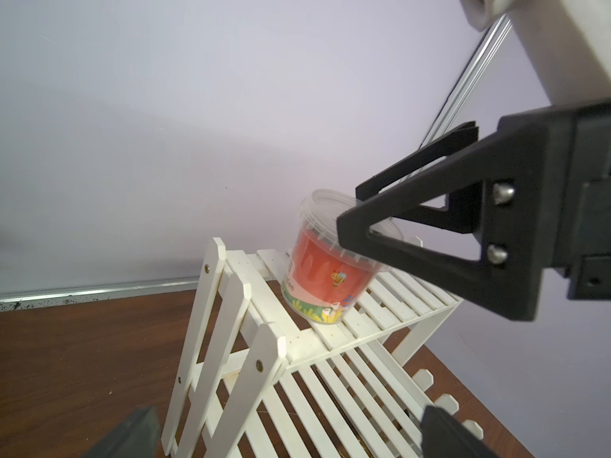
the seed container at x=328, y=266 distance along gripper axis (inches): 2.7
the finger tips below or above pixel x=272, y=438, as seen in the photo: above
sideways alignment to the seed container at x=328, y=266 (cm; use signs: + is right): +2.7
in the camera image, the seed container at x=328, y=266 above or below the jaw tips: above
